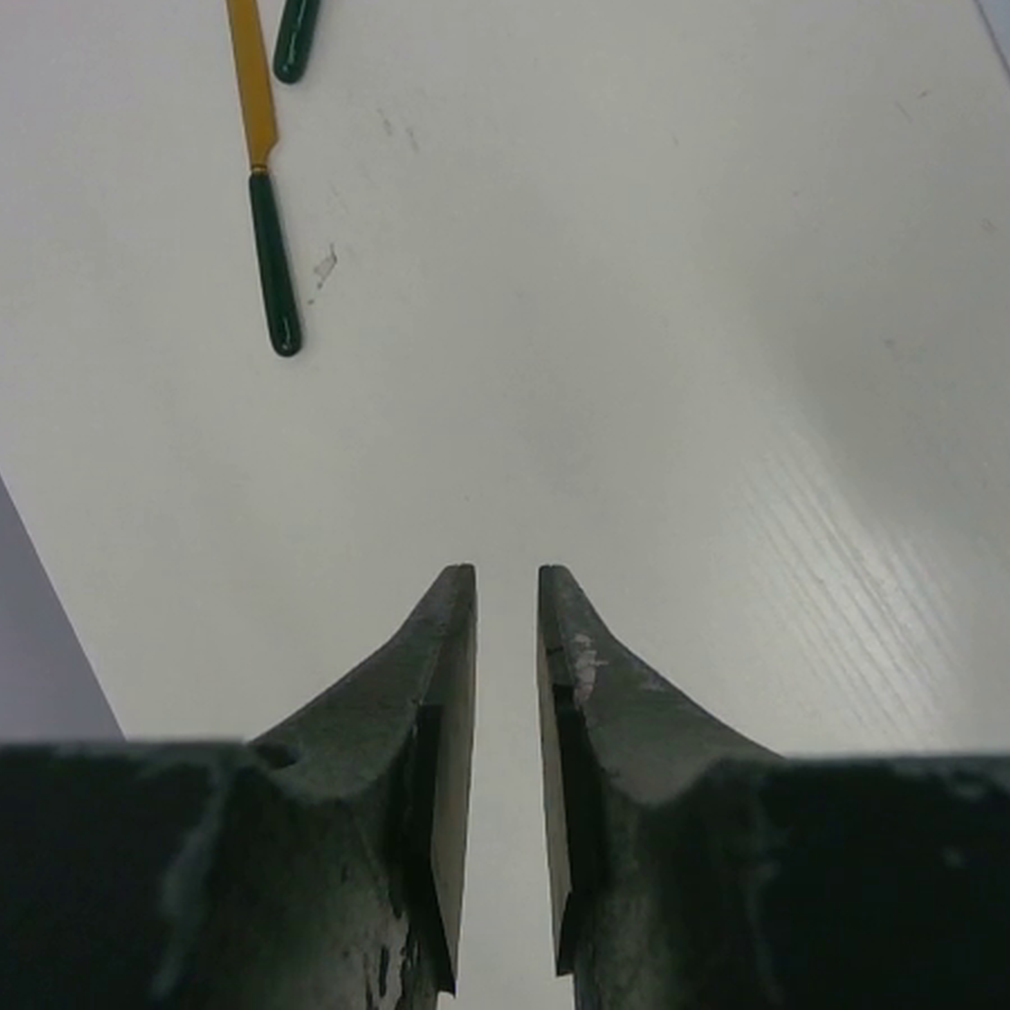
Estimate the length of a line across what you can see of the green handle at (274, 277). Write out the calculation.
True size ≈ 8.5 cm
Edges: (254, 171), (290, 356)
Size in the image = √((290 − 254)² + (356 − 171)²) = 188 px
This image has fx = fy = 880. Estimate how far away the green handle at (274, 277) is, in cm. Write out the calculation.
Distance from the camera = focal length × true size / size in the image = 880 × 8.5 / 188 = 39.8 cm
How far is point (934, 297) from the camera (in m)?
0.27
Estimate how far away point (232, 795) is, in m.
0.03
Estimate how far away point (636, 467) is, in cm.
32.2
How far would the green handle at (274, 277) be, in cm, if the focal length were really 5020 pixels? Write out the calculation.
Distance from the camera = focal length × true size / size in the image = 5020 × 8.5 / 188 = 227.0 cm
